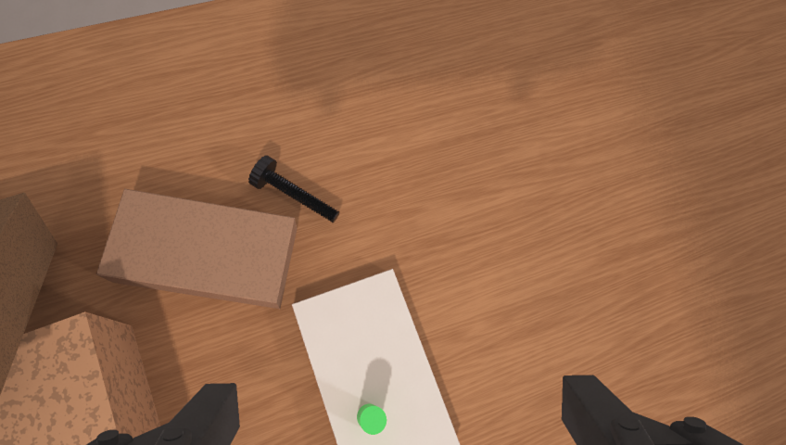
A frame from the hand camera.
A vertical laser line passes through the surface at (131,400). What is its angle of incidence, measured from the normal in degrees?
90
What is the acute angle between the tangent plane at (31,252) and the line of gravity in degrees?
0
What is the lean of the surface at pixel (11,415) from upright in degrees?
90
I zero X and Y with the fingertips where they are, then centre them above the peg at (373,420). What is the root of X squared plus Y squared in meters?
0.015
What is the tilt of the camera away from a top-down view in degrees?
19
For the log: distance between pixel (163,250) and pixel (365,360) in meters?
0.146
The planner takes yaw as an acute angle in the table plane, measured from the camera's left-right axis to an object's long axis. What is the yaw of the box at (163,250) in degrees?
8
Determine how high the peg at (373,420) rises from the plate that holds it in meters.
0.033
